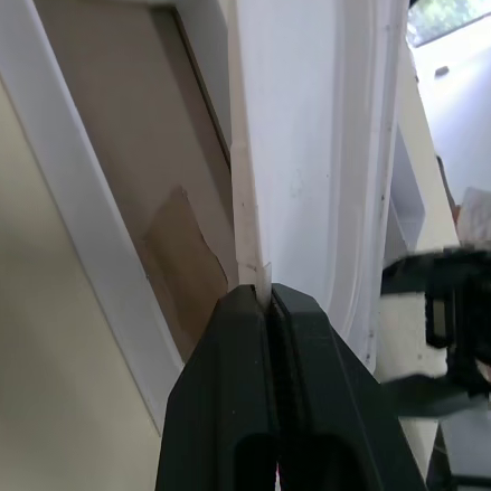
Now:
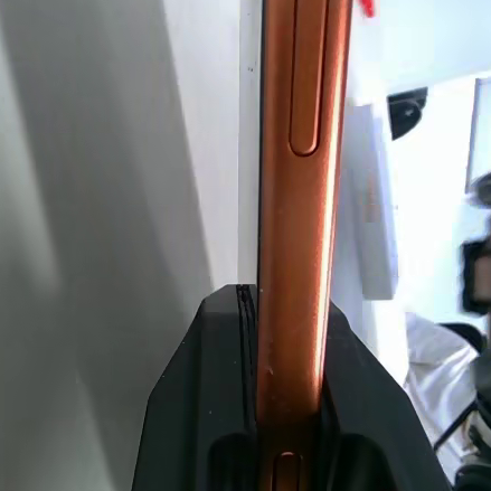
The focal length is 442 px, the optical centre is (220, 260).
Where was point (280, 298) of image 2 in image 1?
moved
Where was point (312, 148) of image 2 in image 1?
moved
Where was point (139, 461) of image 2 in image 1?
on the gripper
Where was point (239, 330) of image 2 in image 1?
on the gripper
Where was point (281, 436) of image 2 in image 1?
moved
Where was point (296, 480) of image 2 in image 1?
moved
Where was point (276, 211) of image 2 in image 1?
moved
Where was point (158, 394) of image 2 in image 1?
on the gripper
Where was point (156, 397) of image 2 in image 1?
on the gripper
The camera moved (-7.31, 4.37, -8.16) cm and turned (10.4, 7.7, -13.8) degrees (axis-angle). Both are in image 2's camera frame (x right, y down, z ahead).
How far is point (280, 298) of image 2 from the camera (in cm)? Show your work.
Same point in image 1: it moved, so can't triangulate
Depth by eye ≈ 6.0 cm
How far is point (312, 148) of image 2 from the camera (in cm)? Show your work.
Same point in image 1: it moved, so can't triangulate
Depth by eye ≈ 5.9 cm
